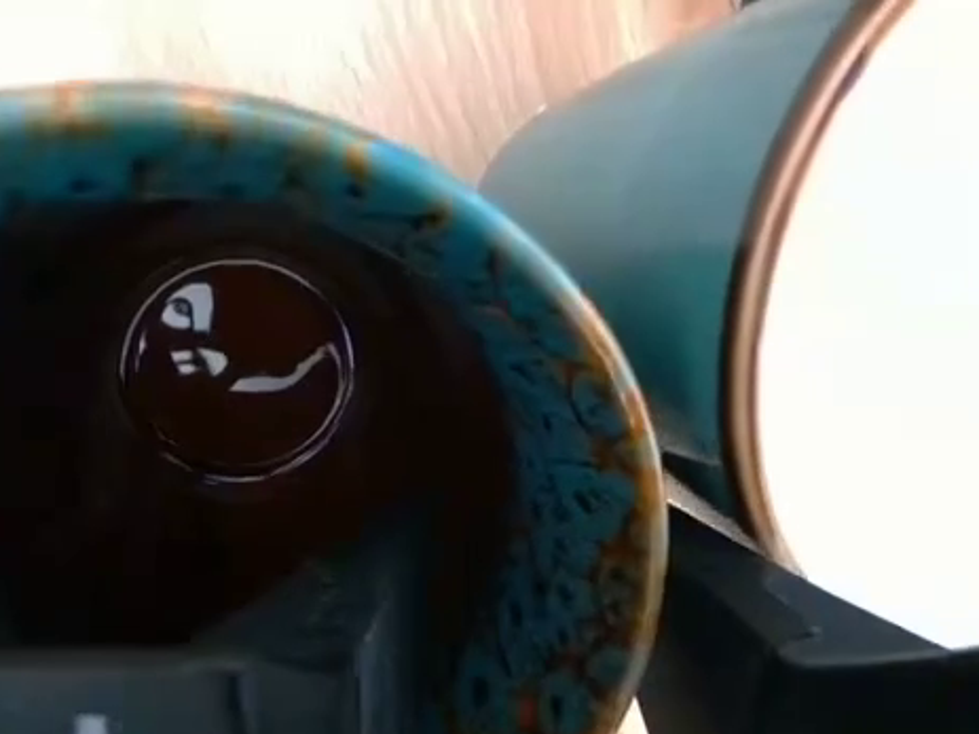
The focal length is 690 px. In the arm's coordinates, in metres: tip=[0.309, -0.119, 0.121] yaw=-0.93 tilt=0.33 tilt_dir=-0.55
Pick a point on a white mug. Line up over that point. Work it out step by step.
White mug: pixel (969, 318)
Where the gripper would land: (522, 502)
Gap right in the picture ~ 0.051 m
Gap up in the picture ~ 0.031 m
Picture right, in the arm's axes = (cos(yaw), sin(yaw)) = (cos(-0.93), sin(-0.93)) = (0.598, -0.802)
Picture up, in the arm's axes = (-sin(yaw), cos(yaw)) = (0.802, 0.598)
Move = gap right * picture right + gap up * picture up = 0.051 * (0.598, -0.802) + 0.031 * (0.802, 0.598) = (0.055, -0.022) m
New position = tip + move = (0.309, -0.119) + (0.055, -0.022) = (0.364, -0.141) m
Distance to move = sqrt(0.055**2 + (-0.022)**2) = 0.059 m
Already lined up (within 0.02 m)? 0.059 >= 0.02, so no
